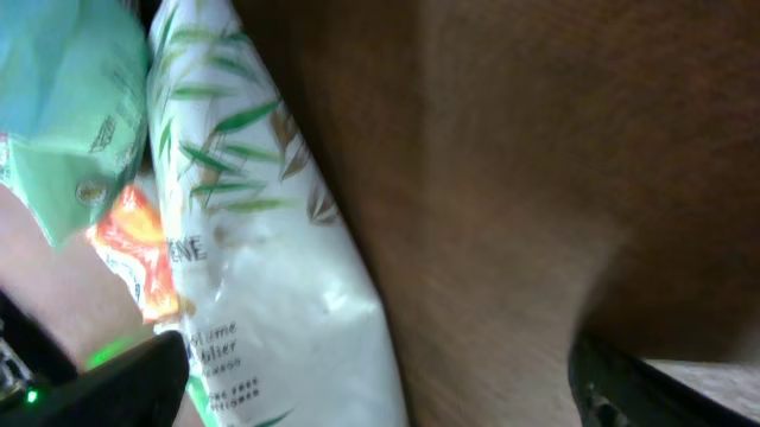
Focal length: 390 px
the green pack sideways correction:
Left 8.8 cm
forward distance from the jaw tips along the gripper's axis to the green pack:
4.8 cm
